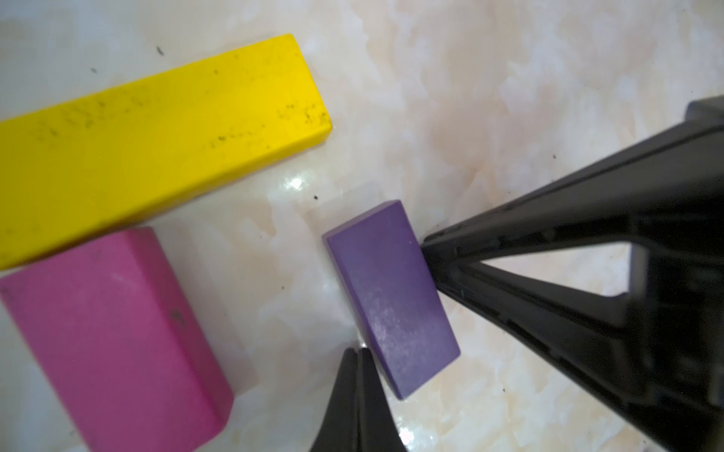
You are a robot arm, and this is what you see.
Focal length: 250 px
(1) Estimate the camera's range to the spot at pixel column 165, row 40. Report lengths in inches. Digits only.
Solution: 3.1
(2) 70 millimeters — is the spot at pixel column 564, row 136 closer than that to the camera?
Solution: No.
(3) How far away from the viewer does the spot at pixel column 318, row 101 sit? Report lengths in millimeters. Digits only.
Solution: 78
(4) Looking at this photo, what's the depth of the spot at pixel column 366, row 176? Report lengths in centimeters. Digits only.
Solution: 9.9
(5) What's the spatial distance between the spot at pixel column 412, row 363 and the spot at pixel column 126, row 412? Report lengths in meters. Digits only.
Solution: 0.079
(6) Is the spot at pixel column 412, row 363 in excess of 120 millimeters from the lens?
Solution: No.
